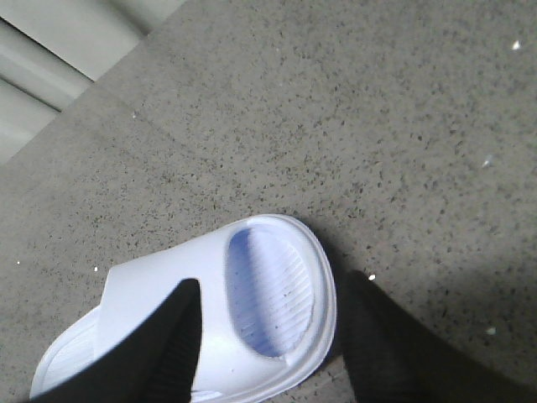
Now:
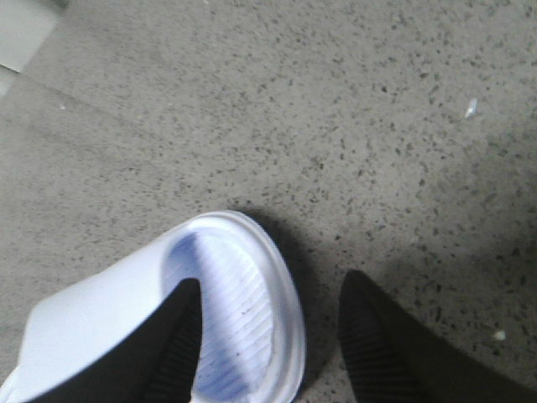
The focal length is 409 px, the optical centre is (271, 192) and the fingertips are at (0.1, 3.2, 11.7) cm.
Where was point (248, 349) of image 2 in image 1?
[286, 323]
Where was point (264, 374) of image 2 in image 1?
[302, 338]
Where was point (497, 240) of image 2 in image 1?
[496, 260]
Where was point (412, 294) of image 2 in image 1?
[425, 295]
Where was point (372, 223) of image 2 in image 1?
[398, 238]
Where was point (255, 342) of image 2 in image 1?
[293, 317]
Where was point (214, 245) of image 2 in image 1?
[266, 239]
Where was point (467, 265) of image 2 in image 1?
[471, 277]
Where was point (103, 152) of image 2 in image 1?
[168, 158]
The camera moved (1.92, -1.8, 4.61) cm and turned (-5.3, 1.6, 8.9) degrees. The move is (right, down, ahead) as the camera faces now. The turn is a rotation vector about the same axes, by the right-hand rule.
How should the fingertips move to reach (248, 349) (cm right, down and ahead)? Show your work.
Same point in image 1: (286, 323)
Lens distortion: small
Corrected for the turn = (286, 323) rotated by (5.3, -1.6, -8.9) degrees = (291, 279)
Parallax in y = 279 - 349 = -70 px
Pixels from centre = 279 - 192 = 87 px
Depth = (focal length * move down - pixels from centre * move ahead) / parallax = (409 * (-1.8) - 87 * 4.61) / (-70) = (-736.2 - 401.07) / (-70) = -1137.27 / (-70) = 16.2 cm
Right of the camera = (x - centre x) * depth / focal length = (248 - 271) * 16.2 / 409 = -0.9 cm
Down from the camera = (y - centre y) * depth / focal length = (349 - 192) * 16.2 / 409 = 6.2 cm
Offset = (right, down, depth) - fingertips = (-0.9, 6.2, 16.2) - (0.1, 3.2, 11.7) = (-1.0, 3.0, 4.5) cm
Between the fingers? no
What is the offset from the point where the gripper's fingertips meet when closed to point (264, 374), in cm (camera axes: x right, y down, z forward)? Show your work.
Same point in image 1: (302, 338)
Lens distortion: small
Corrected for the turn = (302, 338) rotated by (5.3, -1.6, -8.9) degrees = (309, 291)
Parallax in y = 291 - 374 = -83 px
Pixels from centre = 291 - 192 = 99 px
Depth = (focal length * move down - pixels from centre * move ahead) / parallax = (409 * (-1.8) - 99 * 4.61) / (-83) = (-736.2 - 456.39) / (-83) = -1192.59 / (-83) = 14.4 cm
Right of the camera = (x - centre x) * depth / focal length = (264 - 271) * 14.4 / 409 = -0.2 cm
Down from the camera = (y - centre y) * depth / focal length = (374 - 192) * 14.4 / 409 = 6.4 cm
Offset = (right, down, depth) - fingertips = (-0.2, 6.4, 14.4) - (0.1, 3.2, 11.7) = (-0.3, 3.2, 2.7) cm
Between the fingers? no
